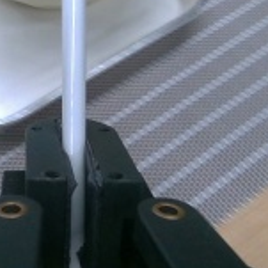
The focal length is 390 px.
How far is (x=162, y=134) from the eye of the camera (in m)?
0.18

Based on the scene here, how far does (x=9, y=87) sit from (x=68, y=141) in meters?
0.10

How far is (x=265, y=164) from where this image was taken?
0.19 m

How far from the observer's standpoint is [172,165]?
6.97 inches

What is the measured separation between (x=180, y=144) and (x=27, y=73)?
0.08 m

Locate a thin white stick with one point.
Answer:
(73, 32)

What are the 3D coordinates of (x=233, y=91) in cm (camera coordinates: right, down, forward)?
(4.5, -2.0, 20.1)

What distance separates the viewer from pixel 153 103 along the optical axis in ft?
0.62

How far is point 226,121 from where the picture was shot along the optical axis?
192 mm

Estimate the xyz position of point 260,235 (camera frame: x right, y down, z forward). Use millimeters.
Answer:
(50, 42, 170)

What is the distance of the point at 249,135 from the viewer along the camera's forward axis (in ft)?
0.63

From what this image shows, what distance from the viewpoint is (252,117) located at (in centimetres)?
19.5

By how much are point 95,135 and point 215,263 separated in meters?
0.05

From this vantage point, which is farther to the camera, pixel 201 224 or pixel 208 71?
pixel 208 71

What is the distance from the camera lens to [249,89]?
20.3 cm

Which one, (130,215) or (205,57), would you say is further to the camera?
(205,57)

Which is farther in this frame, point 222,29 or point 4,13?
point 222,29

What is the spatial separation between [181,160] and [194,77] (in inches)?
1.80
